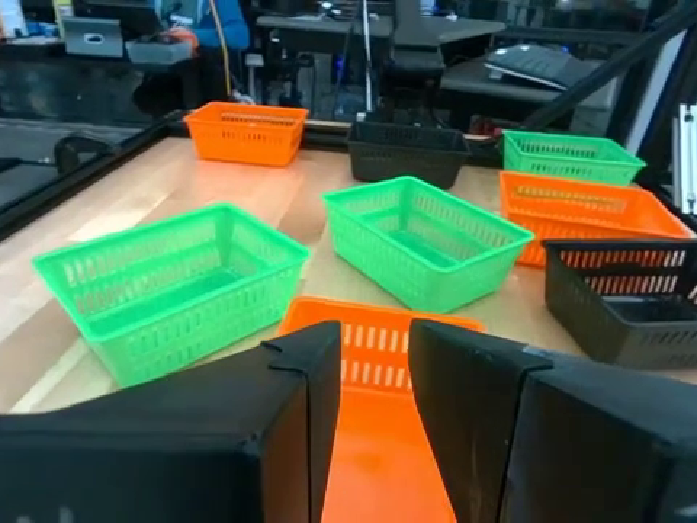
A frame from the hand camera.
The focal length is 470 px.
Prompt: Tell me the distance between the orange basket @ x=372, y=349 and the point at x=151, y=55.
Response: The distance of the orange basket @ x=372, y=349 from the point at x=151, y=55 is about 225.9 cm.

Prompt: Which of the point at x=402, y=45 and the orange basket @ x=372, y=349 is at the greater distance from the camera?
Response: Between the point at x=402, y=45 and the orange basket @ x=372, y=349, the one lying at greater depth is the point at x=402, y=45.

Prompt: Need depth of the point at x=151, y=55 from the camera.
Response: The point at x=151, y=55 is at a depth of 210.8 cm.

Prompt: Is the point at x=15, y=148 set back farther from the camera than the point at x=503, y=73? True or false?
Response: true

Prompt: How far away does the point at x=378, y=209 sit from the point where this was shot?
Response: Looking through the camera, the point at x=378, y=209 is about 47.8 cm away.

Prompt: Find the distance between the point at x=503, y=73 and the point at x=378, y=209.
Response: The point at x=378, y=209 lies at a distance from the point at x=503, y=73 of about 78.4 cm.

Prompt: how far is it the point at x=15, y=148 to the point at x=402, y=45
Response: The point at x=15, y=148 and the point at x=402, y=45 sit about 322.7 cm from each other.

